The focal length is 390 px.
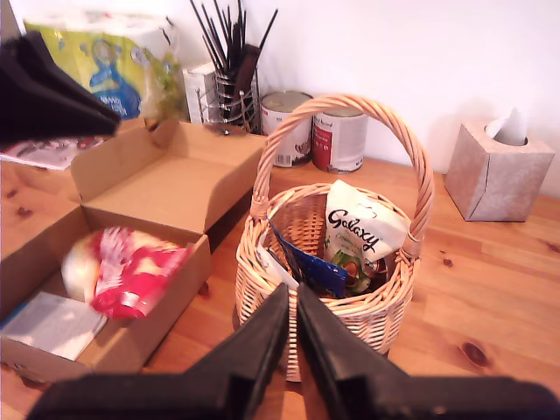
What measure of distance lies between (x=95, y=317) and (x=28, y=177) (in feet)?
1.352

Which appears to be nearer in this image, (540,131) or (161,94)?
(540,131)

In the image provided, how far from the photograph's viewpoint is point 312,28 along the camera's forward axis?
733mm

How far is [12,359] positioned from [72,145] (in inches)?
20.89

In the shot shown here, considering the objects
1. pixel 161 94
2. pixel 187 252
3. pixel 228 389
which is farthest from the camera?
pixel 161 94

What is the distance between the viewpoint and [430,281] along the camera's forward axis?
0.540 meters

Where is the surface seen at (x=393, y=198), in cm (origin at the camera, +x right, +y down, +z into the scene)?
(18.9, -2.5, 69.9)

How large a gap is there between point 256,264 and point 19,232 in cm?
44.2

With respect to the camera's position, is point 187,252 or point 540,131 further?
point 540,131

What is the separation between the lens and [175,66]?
33.56 inches

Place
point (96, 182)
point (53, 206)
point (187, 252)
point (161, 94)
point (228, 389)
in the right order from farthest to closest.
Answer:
point (161, 94) > point (53, 206) > point (96, 182) > point (187, 252) > point (228, 389)

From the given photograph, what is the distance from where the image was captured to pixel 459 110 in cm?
70.7

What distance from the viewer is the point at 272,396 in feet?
0.305

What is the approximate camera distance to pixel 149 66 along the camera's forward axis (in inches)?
31.10

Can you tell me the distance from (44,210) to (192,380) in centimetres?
70.9

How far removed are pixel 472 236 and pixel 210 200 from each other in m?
0.408

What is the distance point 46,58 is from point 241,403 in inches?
12.54

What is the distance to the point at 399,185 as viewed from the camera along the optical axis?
0.732m

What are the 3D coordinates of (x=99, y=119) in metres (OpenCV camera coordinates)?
(-0.135, -0.067, 0.288)

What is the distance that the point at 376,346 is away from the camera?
37.1cm

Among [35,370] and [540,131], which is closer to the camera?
[35,370]

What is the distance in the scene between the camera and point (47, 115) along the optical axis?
27.0 centimetres

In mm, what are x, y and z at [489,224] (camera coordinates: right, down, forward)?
(330, 20, 647)
